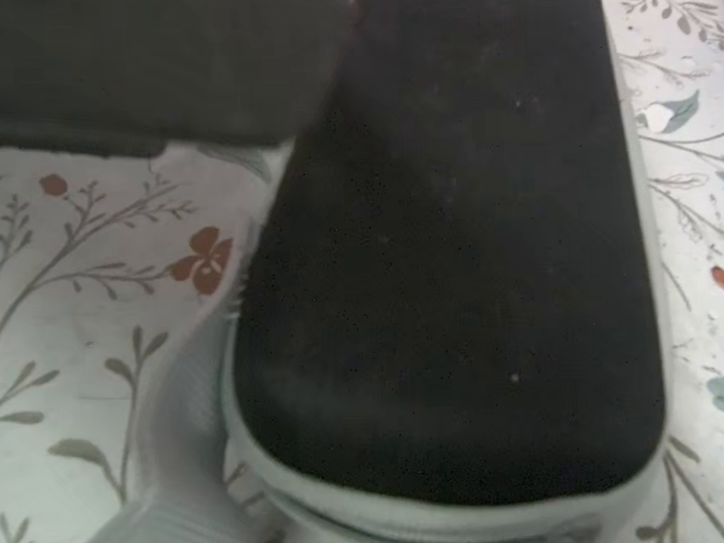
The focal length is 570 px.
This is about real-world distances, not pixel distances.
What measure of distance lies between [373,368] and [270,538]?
4.3 centimetres

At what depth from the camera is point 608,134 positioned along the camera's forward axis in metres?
0.119

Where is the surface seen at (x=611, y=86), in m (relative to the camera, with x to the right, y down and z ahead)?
(0.060, -0.042, 0.129)

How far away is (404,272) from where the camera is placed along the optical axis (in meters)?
0.102

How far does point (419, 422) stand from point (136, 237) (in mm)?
103

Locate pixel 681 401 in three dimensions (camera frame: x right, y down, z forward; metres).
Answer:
(0.076, 0.029, 0.123)

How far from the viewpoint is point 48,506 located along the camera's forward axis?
0.394 feet

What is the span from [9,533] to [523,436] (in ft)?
0.314

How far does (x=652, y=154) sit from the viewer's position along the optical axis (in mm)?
176

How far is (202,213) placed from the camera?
165 millimetres

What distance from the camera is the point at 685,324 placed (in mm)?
136

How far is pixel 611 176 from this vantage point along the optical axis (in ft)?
0.367

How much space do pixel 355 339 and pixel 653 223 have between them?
0.109 metres

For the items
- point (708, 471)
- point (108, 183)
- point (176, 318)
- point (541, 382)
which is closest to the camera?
point (541, 382)

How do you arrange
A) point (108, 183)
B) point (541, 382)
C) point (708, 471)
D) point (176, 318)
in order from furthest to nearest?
point (108, 183) → point (176, 318) → point (708, 471) → point (541, 382)

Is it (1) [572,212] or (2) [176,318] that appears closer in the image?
(1) [572,212]

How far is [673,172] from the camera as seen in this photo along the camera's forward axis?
0.559 ft

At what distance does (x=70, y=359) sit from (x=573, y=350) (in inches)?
4.29

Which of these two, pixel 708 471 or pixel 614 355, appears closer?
pixel 614 355

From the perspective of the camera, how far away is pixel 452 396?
8.7cm

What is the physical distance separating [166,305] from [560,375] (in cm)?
9.8

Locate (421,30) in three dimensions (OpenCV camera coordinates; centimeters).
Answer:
(1.6, -5.7, 14.6)
